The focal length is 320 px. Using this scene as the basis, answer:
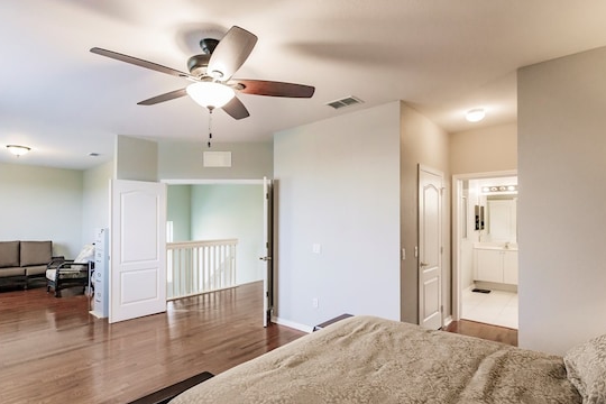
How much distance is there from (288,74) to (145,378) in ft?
9.81

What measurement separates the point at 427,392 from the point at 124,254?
4.37m

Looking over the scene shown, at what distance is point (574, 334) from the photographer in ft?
8.13

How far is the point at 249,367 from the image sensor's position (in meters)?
1.42

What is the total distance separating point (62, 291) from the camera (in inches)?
230

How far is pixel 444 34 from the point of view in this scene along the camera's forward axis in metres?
2.23

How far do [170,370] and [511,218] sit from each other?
6929 millimetres

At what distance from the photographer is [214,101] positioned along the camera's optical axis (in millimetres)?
2105

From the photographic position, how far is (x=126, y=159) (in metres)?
4.55

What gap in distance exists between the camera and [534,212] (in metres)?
2.69

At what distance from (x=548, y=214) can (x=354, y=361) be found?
6.88 feet

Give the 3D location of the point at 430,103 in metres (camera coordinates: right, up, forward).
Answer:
(1.35, 1.05, 3.56)

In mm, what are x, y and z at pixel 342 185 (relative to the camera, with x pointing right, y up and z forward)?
(461, 190, 3848)

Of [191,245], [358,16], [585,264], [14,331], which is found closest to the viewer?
[358,16]

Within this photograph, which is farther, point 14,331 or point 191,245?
point 191,245

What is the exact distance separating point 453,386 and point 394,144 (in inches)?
101

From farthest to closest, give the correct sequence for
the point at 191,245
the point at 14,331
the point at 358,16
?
the point at 191,245
the point at 14,331
the point at 358,16

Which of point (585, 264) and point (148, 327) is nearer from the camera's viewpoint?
point (585, 264)

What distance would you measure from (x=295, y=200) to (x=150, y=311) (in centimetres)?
280

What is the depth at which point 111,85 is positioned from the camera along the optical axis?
9.27 feet

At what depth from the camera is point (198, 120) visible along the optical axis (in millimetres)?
3850

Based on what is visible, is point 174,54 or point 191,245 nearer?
point 174,54

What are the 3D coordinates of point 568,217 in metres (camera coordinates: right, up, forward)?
(2.00, -0.12, 2.56)
